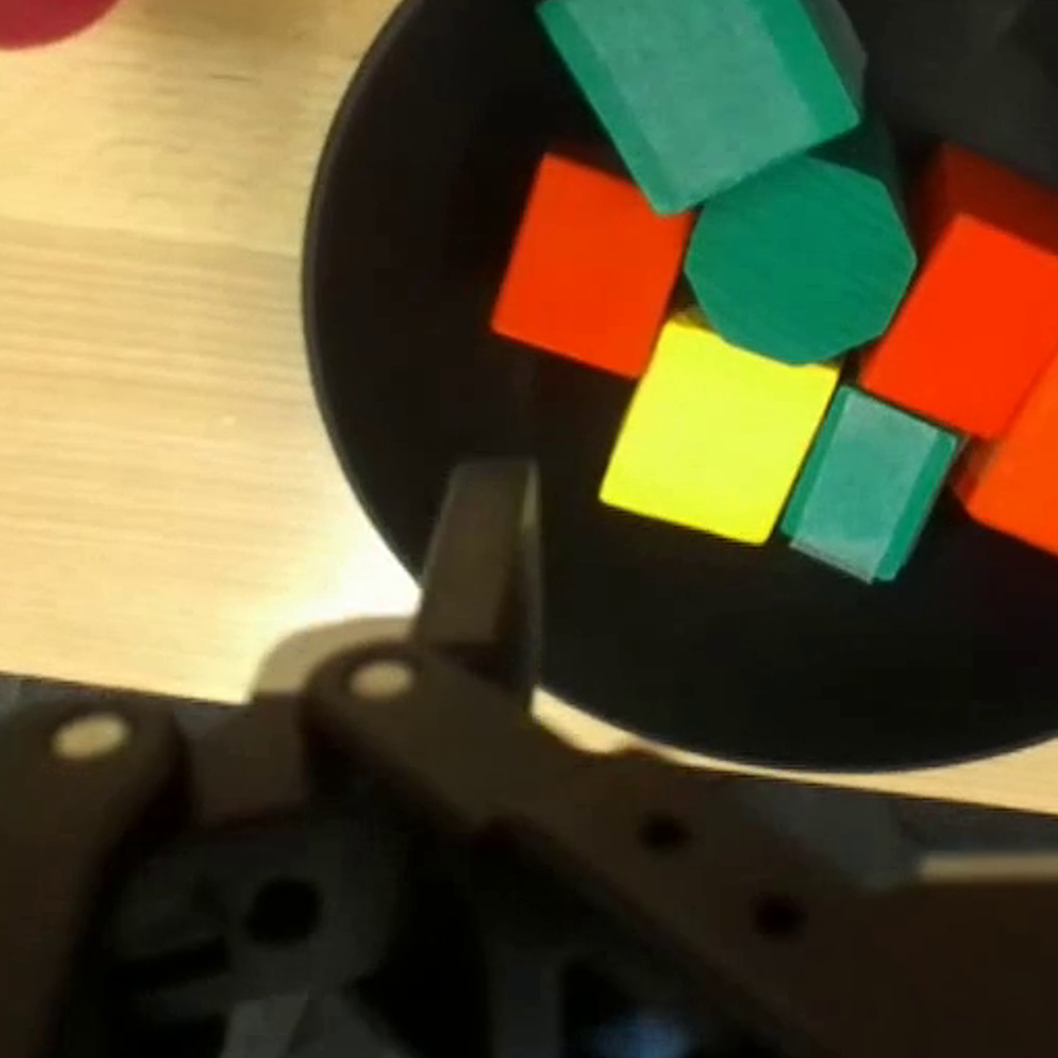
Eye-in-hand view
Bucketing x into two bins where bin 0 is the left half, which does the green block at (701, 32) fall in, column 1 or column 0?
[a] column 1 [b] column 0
[a] column 1
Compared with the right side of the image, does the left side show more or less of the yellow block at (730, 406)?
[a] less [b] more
[a] less
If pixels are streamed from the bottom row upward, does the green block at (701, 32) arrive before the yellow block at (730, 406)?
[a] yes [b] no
[b] no
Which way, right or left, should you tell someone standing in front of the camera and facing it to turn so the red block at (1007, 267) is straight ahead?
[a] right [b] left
[b] left
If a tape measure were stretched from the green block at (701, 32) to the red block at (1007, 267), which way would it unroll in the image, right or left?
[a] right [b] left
[a] right
